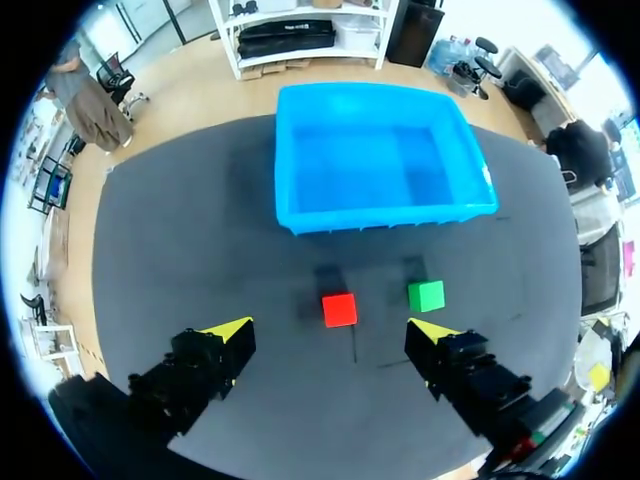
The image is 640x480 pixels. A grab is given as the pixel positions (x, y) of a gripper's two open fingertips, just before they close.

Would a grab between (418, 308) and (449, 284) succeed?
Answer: No

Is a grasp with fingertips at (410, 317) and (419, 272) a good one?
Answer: Yes

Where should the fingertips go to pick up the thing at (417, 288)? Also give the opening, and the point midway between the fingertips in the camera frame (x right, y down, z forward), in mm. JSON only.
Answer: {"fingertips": [[391, 293], [449, 287]], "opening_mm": 76, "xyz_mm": [105, 52, 218]}

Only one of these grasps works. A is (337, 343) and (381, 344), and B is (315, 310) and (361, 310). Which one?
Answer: B

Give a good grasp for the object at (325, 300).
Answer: [[313, 311], [362, 303]]

